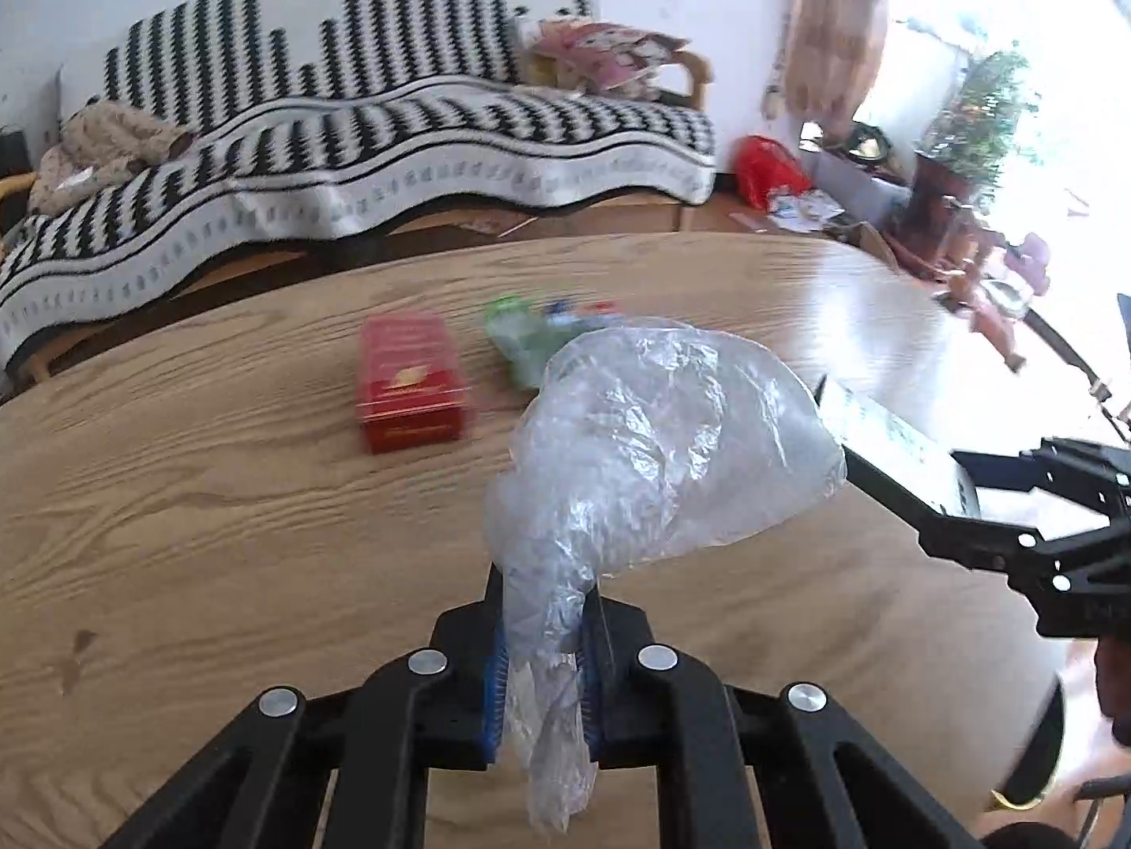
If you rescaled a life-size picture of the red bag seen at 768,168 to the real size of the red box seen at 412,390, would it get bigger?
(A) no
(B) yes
A
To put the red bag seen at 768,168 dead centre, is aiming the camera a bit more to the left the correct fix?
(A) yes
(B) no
B
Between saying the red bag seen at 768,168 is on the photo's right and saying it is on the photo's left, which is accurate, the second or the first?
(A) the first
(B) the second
A
